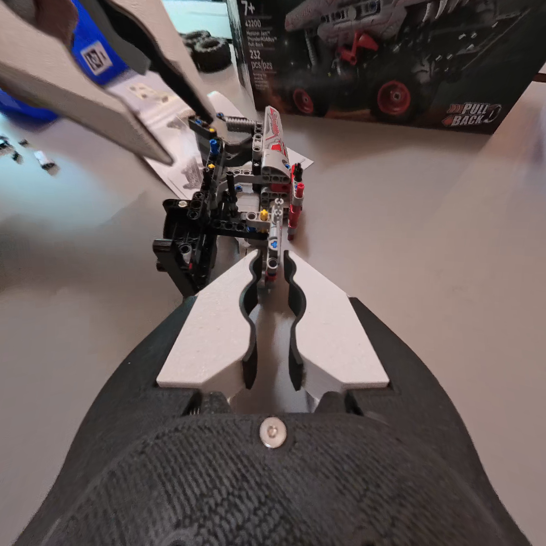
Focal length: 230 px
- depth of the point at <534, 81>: 25.6 centimeters
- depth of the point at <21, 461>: 14.5 centimeters
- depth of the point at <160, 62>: 10.2 centimeters
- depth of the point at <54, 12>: 12.4 centimeters
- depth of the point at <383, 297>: 16.6 centimeters
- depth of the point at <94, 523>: 3.8 centimeters
